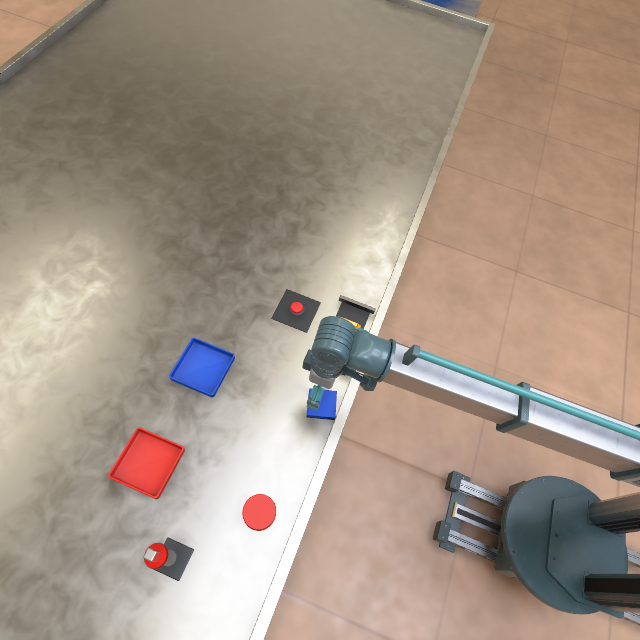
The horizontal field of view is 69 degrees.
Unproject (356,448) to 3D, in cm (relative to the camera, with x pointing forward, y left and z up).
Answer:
(193.6, -15.2, -53.6)

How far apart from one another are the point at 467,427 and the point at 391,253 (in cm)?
105.4

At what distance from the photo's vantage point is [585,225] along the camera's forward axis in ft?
8.820

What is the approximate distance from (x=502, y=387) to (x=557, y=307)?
183.5 centimetres

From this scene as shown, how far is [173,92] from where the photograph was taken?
5.168ft

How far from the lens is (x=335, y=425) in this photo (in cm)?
104.4

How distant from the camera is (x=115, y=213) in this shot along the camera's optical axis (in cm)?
130.6

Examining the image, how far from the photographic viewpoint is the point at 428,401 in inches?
81.45

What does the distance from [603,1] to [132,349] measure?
4963 millimetres

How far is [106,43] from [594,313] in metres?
2.490

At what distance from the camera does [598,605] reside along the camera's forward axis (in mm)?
1510

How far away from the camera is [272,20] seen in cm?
183.8

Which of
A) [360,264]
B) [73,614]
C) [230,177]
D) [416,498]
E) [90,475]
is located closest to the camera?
[73,614]

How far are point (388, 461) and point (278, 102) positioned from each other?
1.440 meters

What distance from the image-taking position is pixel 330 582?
1692 millimetres

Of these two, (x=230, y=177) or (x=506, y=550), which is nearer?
(x=230, y=177)

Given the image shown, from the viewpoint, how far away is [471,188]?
2.743 meters

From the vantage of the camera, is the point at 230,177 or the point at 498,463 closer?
the point at 230,177

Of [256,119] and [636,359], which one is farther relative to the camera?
[636,359]

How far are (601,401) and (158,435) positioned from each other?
2.018 meters

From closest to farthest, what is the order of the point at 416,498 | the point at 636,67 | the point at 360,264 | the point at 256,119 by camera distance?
1. the point at 360,264
2. the point at 256,119
3. the point at 416,498
4. the point at 636,67

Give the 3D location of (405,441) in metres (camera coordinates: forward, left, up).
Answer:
(1.971, -0.363, -0.516)

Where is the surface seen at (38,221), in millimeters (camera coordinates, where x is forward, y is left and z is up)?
(1268, 769, 269)
